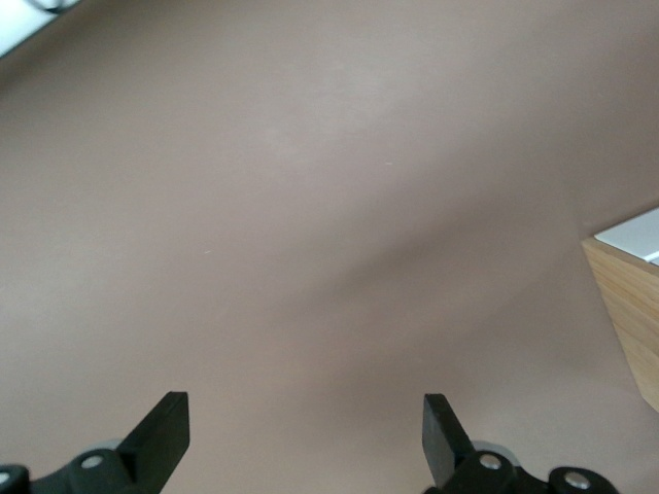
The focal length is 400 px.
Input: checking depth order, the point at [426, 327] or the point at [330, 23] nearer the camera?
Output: The point at [330, 23]
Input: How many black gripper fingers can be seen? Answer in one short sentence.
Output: There are two black gripper fingers in view.
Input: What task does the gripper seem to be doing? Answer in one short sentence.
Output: No clear task is under way, as the open gripper is holding nothing over a mostly bare surface.
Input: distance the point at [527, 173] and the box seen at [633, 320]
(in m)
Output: 0.211 m
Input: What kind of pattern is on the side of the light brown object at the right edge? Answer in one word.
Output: Woodgrain
